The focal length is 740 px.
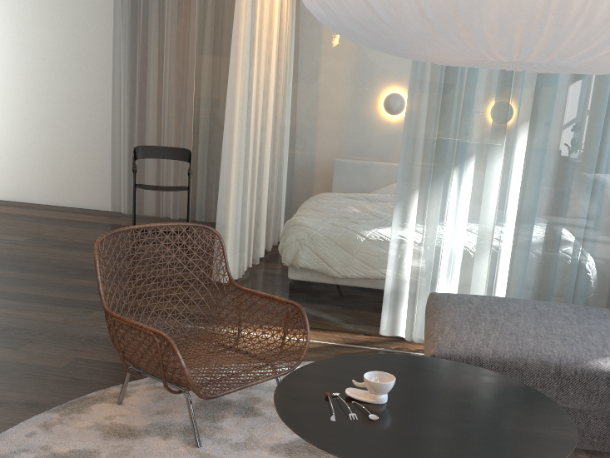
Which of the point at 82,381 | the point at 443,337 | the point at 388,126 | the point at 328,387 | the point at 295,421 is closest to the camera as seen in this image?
the point at 295,421

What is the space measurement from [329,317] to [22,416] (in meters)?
1.67

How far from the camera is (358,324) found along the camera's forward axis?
12.9 ft

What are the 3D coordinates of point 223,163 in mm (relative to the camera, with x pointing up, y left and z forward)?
(340, 428, 3913)

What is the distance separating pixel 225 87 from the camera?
385 centimetres

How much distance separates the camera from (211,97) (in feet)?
12.7

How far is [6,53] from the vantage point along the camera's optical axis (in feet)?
24.6

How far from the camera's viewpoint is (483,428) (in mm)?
1930

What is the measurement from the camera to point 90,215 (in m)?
7.28

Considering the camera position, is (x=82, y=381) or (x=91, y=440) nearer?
(x=91, y=440)

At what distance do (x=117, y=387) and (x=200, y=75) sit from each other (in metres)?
1.65

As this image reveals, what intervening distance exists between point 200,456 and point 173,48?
5.01 m

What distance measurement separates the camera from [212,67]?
3840 millimetres

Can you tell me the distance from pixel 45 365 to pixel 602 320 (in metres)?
2.53

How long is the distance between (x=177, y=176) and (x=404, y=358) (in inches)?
193

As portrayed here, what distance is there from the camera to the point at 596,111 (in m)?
3.57

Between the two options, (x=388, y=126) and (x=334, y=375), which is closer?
(x=334, y=375)

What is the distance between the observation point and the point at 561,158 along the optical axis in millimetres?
3627

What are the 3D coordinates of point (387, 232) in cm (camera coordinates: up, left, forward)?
(-2, -43, 383)

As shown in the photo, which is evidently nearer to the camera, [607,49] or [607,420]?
[607,49]

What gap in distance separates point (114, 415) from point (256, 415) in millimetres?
567

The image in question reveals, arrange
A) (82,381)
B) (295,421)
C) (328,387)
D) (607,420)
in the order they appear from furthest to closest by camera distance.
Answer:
1. (82,381)
2. (607,420)
3. (328,387)
4. (295,421)

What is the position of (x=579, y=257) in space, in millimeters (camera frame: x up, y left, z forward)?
(-145, -1386, 3686)
